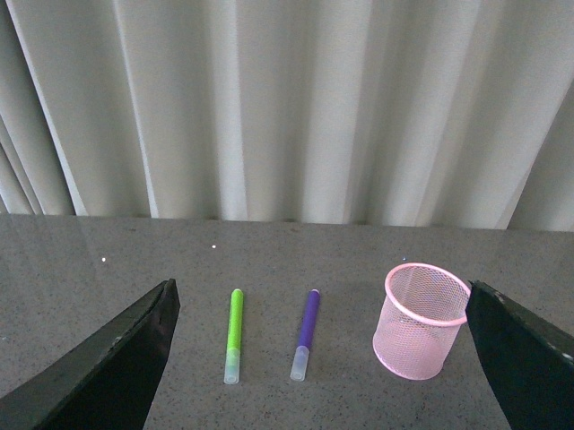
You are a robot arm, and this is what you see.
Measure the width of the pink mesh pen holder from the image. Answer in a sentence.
To grasp the pink mesh pen holder, the gripper must open about 0.078 metres.
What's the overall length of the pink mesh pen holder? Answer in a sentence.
Judging from the image, the pink mesh pen holder is about 0.128 metres long.
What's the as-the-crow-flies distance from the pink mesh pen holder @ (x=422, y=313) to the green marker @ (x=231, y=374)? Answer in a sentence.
The estimated distance from the green marker @ (x=231, y=374) to the pink mesh pen holder @ (x=422, y=313) is 0.233 metres.
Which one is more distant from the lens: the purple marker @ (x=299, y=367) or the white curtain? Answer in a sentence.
For the purple marker @ (x=299, y=367) versus the white curtain, the deeper object is the white curtain.
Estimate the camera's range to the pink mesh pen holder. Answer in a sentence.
As far as I can tell, the pink mesh pen holder is 0.428 metres from the camera.
